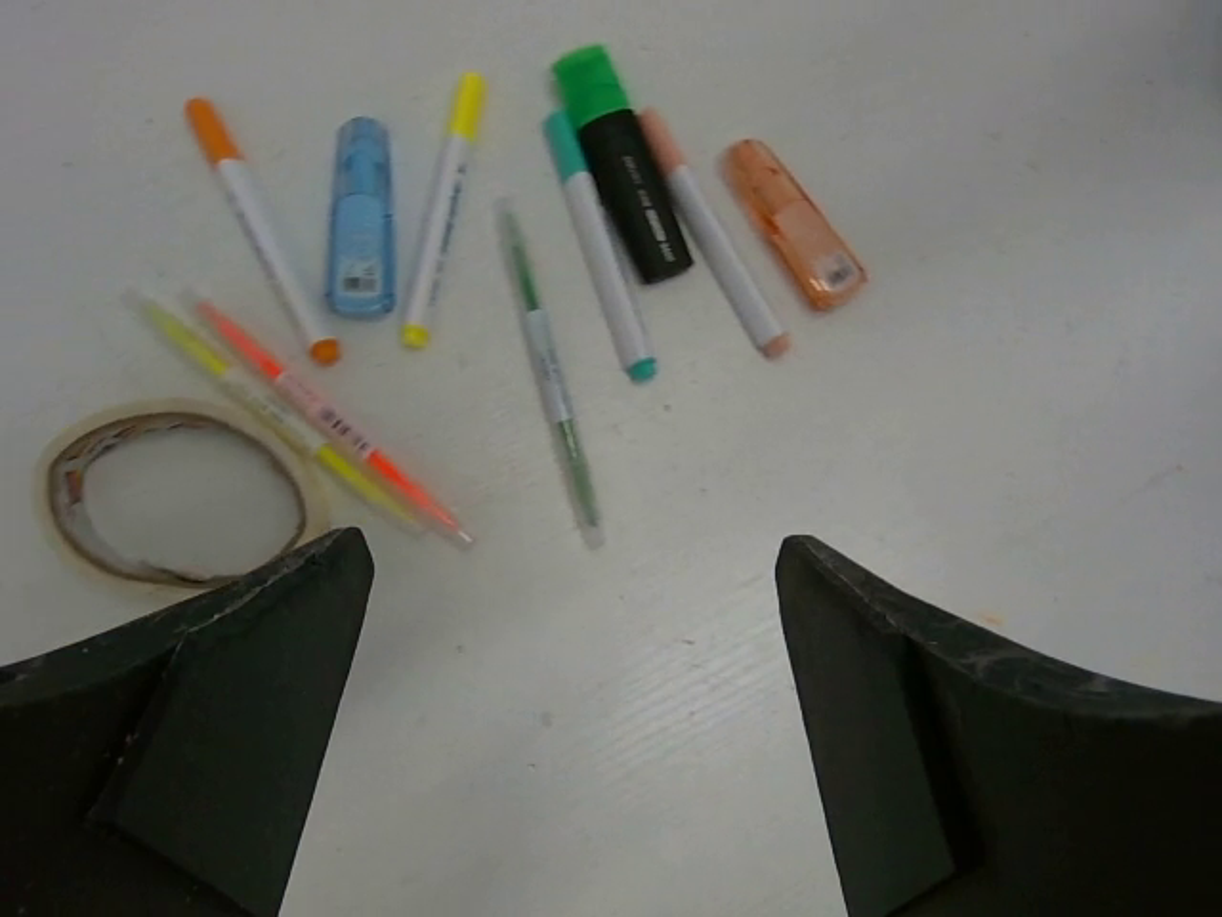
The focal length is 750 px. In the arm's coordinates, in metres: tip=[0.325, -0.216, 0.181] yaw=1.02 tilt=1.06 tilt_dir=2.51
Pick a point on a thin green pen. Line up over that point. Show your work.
Thin green pen: at (558, 405)
Spot straight below the gripper: (530, 570)
Offset right in the image ≈ 0.010 m
Offset up in the image ≈ 0.067 m
Image right, in the arm's axes = (cos(yaw), sin(yaw)) = (cos(1.02), sin(1.02)) = (0.523, 0.852)
Image up, in the arm's axes = (-sin(yaw), cos(yaw)) = (-0.852, 0.523)
Move = offset right × image right + offset up × image up = 0.010 × (0.523, 0.852) + 0.067 × (-0.852, 0.523) = (-0.052, 0.044) m
New position = tip + move = (0.325, -0.216) + (-0.052, 0.044) = (0.273, -0.172) m
Distance to move = √((-0.052)² + 0.044²) = 0.068 m
Lined up before the move (within 0.02 m)? 0.068 ≥ 0.02, so no
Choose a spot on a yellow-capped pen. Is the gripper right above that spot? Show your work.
Yellow-capped pen: at (434, 237)
Spot straight below the gripper: (530, 570)
Offset right in the image ≈ -0.043 m
Offset up in the image ≈ 0.135 m
Image right, in the arm's axes = (cos(yaw), sin(yaw)) = (cos(1.02), sin(1.02)) = (0.523, 0.852)
Image up, in the arm's axes = (-sin(yaw), cos(yaw)) = (-0.852, 0.523)
Move = offset right × image right + offset up × image up = -0.043 × (0.523, 0.852) + 0.135 × (-0.852, 0.523) = (-0.138, 0.034) m
New position = tip + move = (0.325, -0.216) + (-0.138, 0.034) = (0.187, -0.182) m
Distance to move = √((-0.138)² + 0.034²) = 0.142 m
Lined up (within 0.02 m)? 0.142 ≥ 0.02, so no
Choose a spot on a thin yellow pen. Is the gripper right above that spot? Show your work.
Thin yellow pen: at (270, 409)
Spot straight below the gripper: (530, 570)
Offset right in the image ≈ -0.105 m
Offset up in the image ≈ 0.062 m
Image right, in the arm's axes = (cos(yaw), sin(yaw)) = (cos(1.02), sin(1.02)) = (0.523, 0.852)
Image up, in the arm's axes = (-sin(yaw), cos(yaw)) = (-0.852, 0.523)
Move = offset right × image right + offset up × image up = -0.105 × (0.523, 0.852) + 0.062 × (-0.852, 0.523) = (-0.108, -0.057) m
New position = tip + move = (0.325, -0.216) + (-0.108, -0.057) = (0.217, -0.273) m
Distance to move = √((-0.108)² + (-0.057)²) = 0.122 m
Lined up (within 0.02 m)? 0.122 ≥ 0.02, so no
